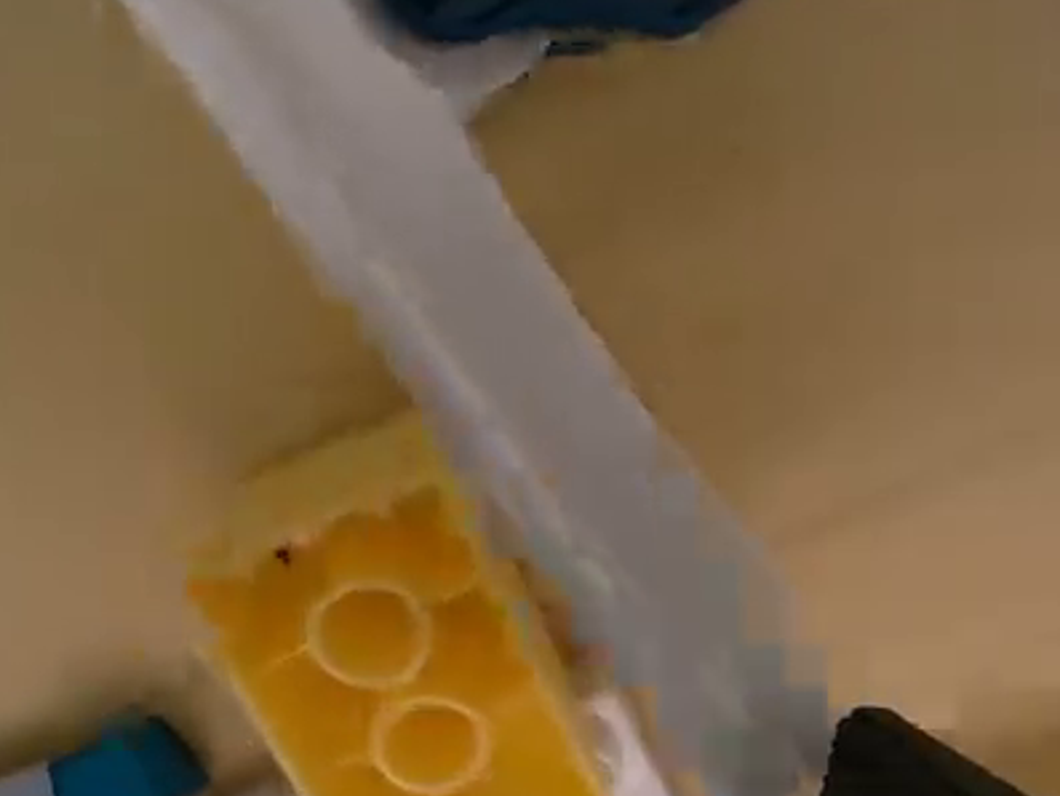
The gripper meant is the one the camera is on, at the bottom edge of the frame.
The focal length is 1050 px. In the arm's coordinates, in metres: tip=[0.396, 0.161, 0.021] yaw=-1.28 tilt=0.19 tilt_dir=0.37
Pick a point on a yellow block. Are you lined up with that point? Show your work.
Yellow block: at (391, 661)
Going straight down, the gripper lands at: (388, 658)
Error right in the image: about 0.001 m
Error up in the image: about 0.000 m
Image right, in the arm's axes = (cos(yaw), sin(yaw)) = (cos(-1.28), sin(-1.28)) = (0.287, -0.958)
Image up, in the arm's axes = (-sin(yaw), cos(yaw)) = (0.958, 0.287)
Move = error right * image right + error up * image up = 0.001 * (0.287, -0.958) + 0.000 * (0.958, 0.287) = (0.000, -0.001) m
New position = tip + move = (0.396, 0.161) + (0.000, -0.001) = (0.396, 0.160) m
Distance to move = sqrt(0.000^2 + (-0.001)^2) = 0.001 m
Lined up (within 0.02 m)? 0.001 < 0.02, so yes
